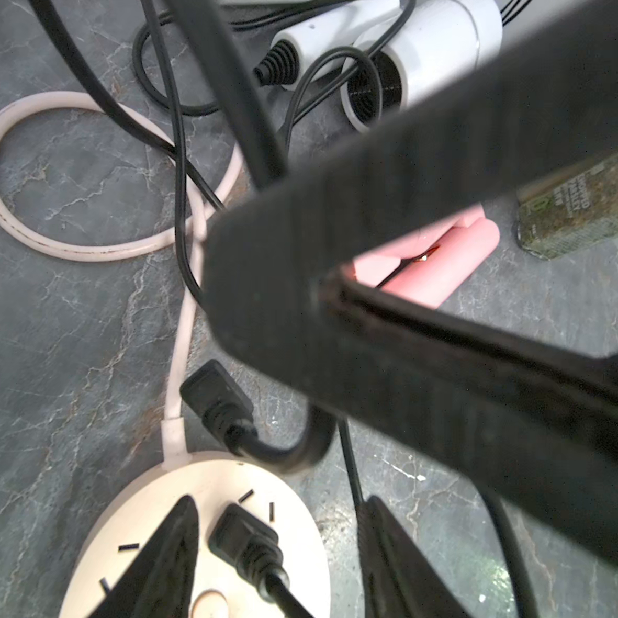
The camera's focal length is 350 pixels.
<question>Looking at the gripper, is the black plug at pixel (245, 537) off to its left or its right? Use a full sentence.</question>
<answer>With the gripper as reference, the black plug at pixel (245, 537) sits to the left.</answer>
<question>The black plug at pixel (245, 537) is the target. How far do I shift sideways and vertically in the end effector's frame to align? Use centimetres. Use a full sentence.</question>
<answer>The in-plane displacement from the gripper axis to the black plug at pixel (245, 537) amounts to 1.4 cm to the left and 4.8 cm down.</answer>
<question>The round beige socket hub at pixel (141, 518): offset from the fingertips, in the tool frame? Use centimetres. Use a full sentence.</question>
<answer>Using the gripper's own axes, the move from the fingertips to the round beige socket hub at pixel (141, 518) is 5.5 cm to the left, 4.4 cm down and 2.7 cm forward.</answer>
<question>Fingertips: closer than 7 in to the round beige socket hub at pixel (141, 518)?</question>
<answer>Yes.</answer>
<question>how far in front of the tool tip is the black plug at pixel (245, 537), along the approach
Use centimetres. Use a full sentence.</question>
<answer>The forward offset of the black plug at pixel (245, 537) from the gripper's fingertips along the approach axis is 2.3 cm.</answer>
